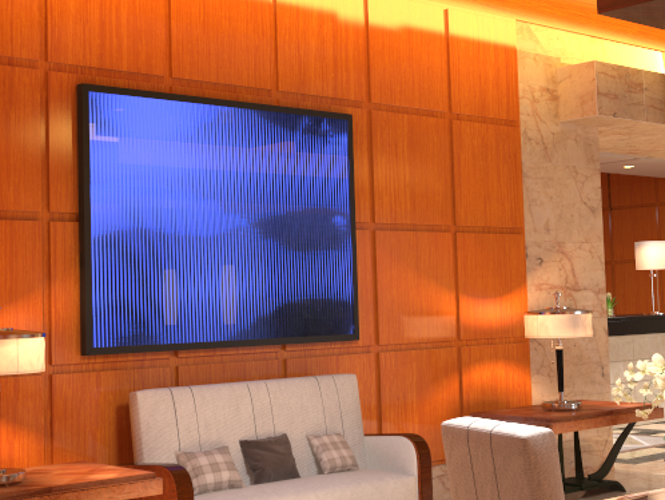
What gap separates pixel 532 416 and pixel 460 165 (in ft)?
6.08

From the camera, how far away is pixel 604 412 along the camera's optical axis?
7954mm

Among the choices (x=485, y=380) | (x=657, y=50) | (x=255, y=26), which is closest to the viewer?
(x=255, y=26)

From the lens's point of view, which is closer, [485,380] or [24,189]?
[24,189]

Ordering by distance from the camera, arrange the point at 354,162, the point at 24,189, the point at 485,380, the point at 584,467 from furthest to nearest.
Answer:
the point at 584,467 → the point at 485,380 → the point at 354,162 → the point at 24,189

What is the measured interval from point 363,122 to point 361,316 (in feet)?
4.17

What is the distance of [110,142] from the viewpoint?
21.0ft

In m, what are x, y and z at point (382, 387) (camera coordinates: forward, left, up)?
(7.77, -0.33, -0.89)

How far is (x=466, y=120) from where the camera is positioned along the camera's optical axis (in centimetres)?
852

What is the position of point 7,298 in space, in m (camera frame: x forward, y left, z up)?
(5.99, 1.66, -0.25)

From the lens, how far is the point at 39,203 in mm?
6139

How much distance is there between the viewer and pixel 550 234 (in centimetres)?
914

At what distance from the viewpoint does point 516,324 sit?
873 cm

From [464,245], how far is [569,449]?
76.5 inches

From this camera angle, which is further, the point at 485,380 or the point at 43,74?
the point at 485,380

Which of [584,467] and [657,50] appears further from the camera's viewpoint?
[657,50]

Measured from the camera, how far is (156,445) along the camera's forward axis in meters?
6.21

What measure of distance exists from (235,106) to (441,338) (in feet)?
7.55

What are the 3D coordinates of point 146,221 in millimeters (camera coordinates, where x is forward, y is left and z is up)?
(6526, 1032, 160)

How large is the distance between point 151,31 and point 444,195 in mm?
2561

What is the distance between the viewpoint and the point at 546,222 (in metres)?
9.12

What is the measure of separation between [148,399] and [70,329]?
55 centimetres

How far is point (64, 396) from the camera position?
20.3 ft
